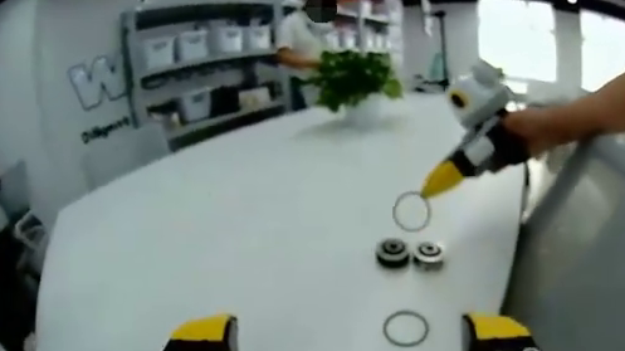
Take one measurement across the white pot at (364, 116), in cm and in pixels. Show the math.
Actual size: about 13.7 cm
Edge pixels: (347, 122), (380, 106)
Size in pixels = sqrt((380 - 347)^2 + (122 - 106)^2) = 37 px
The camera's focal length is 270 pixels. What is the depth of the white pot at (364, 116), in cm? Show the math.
Depth = focal length * actual size / size in pixels = 270 * 13.7 / 37 = 100.0 cm
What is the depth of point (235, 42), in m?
1.946
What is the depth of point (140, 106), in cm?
156.2
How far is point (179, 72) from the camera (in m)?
1.948
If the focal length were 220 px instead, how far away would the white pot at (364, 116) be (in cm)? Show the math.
Depth = focal length * actual size / size in pixels = 220 * 13.7 / 37 = 81.5 cm
